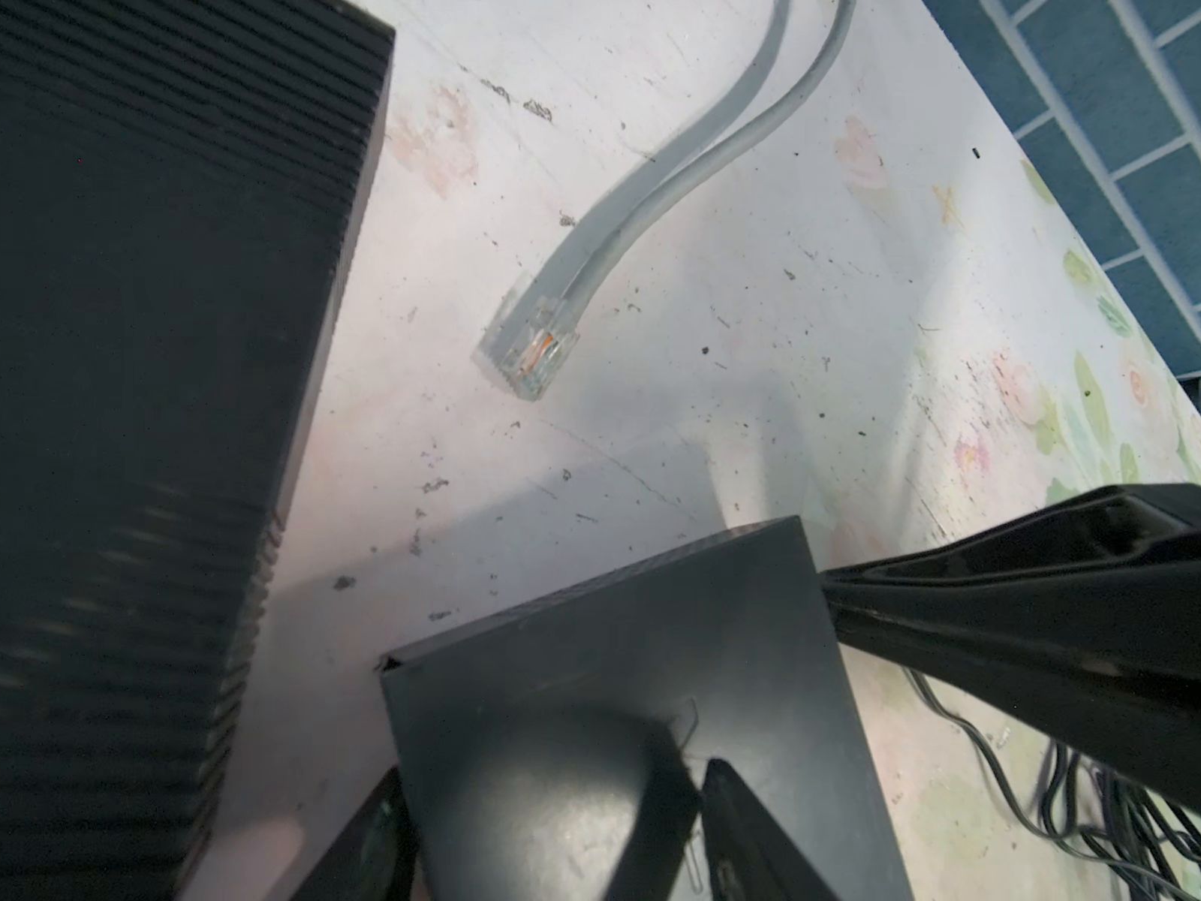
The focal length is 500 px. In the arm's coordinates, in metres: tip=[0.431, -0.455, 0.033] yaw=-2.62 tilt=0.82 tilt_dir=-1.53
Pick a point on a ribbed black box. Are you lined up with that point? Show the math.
Ribbed black box: at (90, 391)
Spot straight below the gripper: (553, 783)
Error right in the image ~ -0.075 m
Error up in the image ~ 0.057 m
Image right, in the arm's axes = (cos(yaw), sin(yaw)) = (cos(-2.62), sin(-2.62)) = (-0.867, -0.498)
Image up, in the arm's axes = (-sin(yaw), cos(yaw)) = (0.498, -0.867)
Move = error right * image right + error up * image up = -0.075 * (-0.867, -0.498) + 0.057 * (0.498, -0.867) = (0.093, -0.012) m
New position = tip + move = (0.431, -0.455) + (0.093, -0.012) = (0.524, -0.467) m
Distance to move = sqrt(0.093**2 + (-0.012)**2) = 0.094 m
Lined up (within 0.02 m)? 0.094 >= 0.02, so no
